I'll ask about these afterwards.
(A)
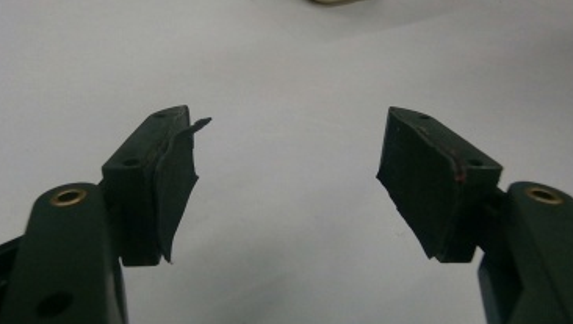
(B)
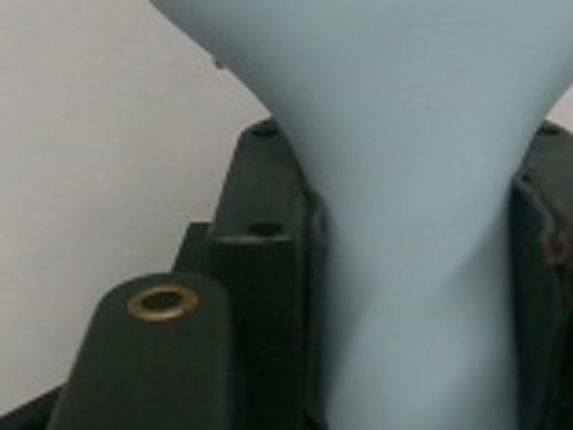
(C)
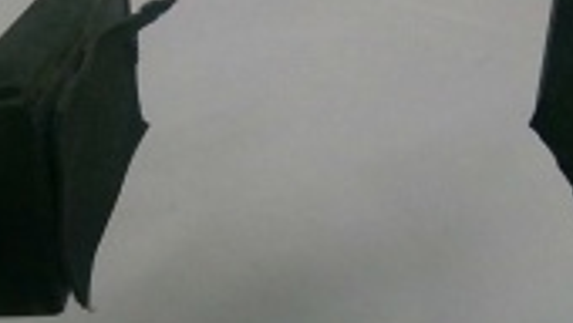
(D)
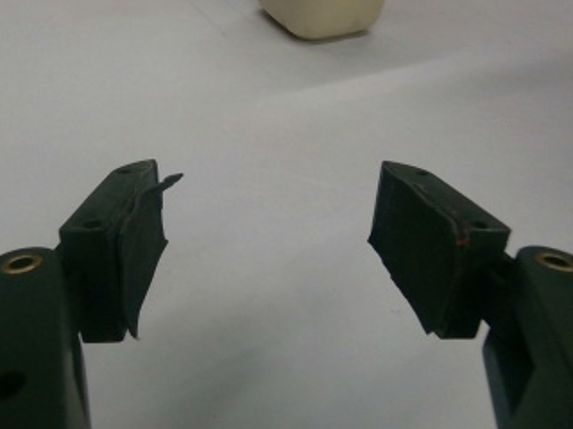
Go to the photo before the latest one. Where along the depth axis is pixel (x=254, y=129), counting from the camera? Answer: Approx. 16.3 centimeters.
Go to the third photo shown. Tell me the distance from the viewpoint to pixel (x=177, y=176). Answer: Approx. 15.4 centimeters.
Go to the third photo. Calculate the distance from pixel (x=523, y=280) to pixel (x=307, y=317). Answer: Approx. 4.3 centimeters.
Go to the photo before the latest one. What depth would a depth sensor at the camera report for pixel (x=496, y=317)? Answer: Approx. 14.1 centimeters.
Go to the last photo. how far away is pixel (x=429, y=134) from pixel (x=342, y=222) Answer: Approx. 9.2 centimeters.
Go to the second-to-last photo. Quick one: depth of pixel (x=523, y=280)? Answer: Approx. 14.6 centimeters.
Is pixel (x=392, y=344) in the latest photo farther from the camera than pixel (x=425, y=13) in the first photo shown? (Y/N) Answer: N.
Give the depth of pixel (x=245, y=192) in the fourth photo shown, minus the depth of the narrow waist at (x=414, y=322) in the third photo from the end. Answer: 9.4 centimeters.
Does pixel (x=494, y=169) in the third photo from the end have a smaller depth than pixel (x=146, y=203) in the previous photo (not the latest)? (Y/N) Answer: Y.
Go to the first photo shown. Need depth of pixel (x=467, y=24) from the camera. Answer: Approx. 28.4 centimeters.
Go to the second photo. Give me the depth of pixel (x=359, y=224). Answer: Approx. 8.8 centimeters.
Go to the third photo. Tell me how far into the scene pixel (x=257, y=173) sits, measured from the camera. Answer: Approx. 15.6 centimeters.
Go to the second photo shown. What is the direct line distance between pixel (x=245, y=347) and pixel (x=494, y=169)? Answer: Approx. 3.3 centimeters.
